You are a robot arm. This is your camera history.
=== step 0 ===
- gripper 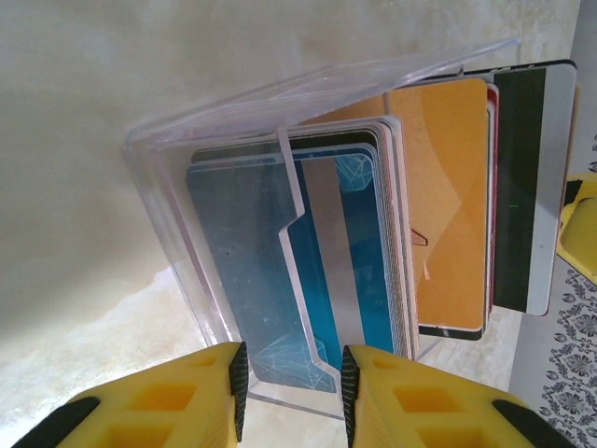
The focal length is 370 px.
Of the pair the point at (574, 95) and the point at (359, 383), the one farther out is the point at (574, 95).
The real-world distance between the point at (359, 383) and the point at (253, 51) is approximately 0.108 meters.
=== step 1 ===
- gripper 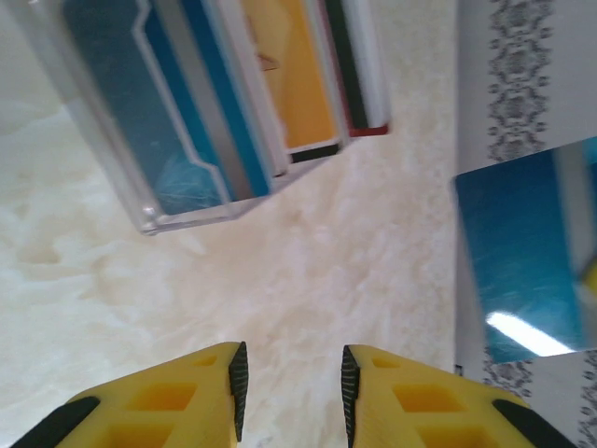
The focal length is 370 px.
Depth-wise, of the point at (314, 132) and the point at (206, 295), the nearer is the point at (314, 132).
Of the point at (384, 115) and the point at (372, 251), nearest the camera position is the point at (384, 115).
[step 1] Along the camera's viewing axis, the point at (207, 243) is 0.198 meters out.
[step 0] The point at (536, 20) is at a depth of 0.328 meters.
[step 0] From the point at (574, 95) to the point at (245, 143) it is 0.089 meters.
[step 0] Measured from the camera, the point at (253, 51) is 0.125 meters away.
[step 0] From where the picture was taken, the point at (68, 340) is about 0.100 meters away.
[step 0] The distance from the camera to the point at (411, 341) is 0.116 meters.
